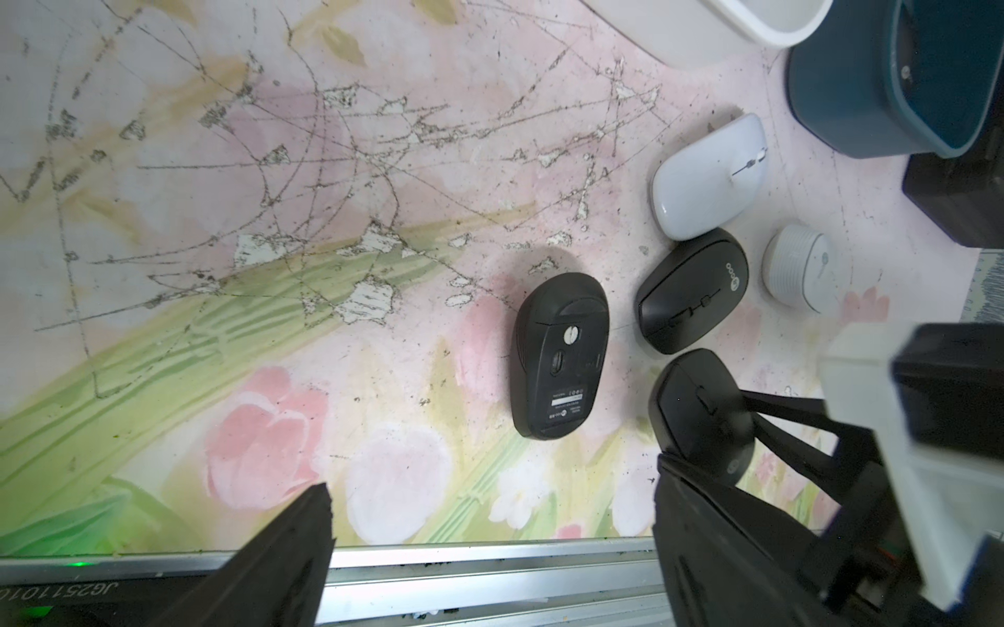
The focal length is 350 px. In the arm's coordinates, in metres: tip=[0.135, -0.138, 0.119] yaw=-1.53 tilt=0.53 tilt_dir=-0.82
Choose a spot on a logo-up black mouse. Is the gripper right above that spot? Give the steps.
Logo-up black mouse: pixel (693, 290)
Where the gripper would land: (413, 377)
Error right in the image ~ 0.179 m
Error up in the image ~ 0.041 m
Image right, in the arm's axes = (cos(yaw), sin(yaw)) = (cos(-1.53), sin(-1.53)) = (0.041, -0.999)
Image up, in the arm's axes = (-sin(yaw), cos(yaw)) = (0.999, 0.041)
Move = error right * image right + error up * image up = 0.179 * (0.041, -0.999) + 0.041 * (0.999, 0.041) = (0.048, -0.177) m
New position = tip + move = (0.135, -0.138) + (0.048, -0.177) = (0.183, -0.315) m
Length of the move = sqrt(0.048**2 + (-0.177)**2) = 0.183 m
Lined up (within 0.02 m)? 0.183 >= 0.02, so no
